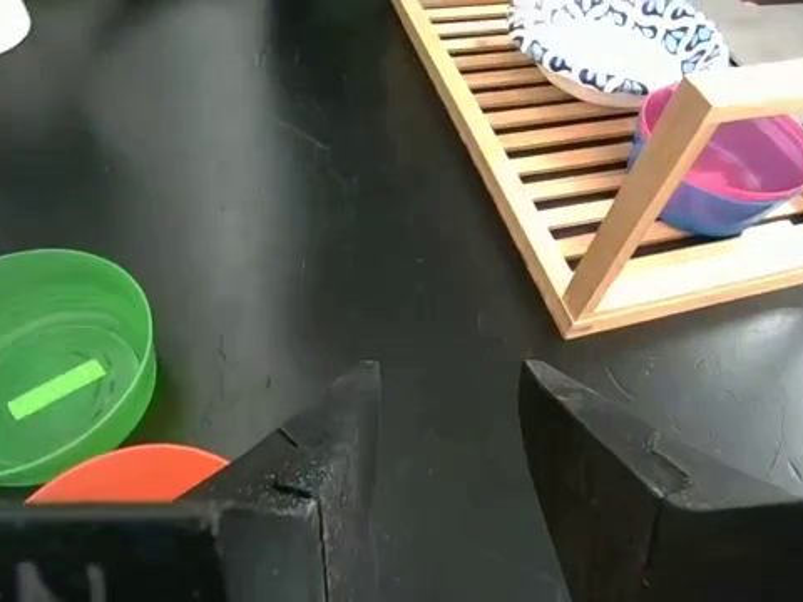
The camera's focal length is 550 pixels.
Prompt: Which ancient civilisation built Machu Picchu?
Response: The Inca

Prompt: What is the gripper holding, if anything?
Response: Nothing, it's empty

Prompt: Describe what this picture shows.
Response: An open black gripper is over a dark tabletop with some colourful bowls and a slatted wooden rack holding a patterned dish and a pink and blue container.

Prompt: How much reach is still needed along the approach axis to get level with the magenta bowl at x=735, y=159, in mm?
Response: approximately 321 millimetres

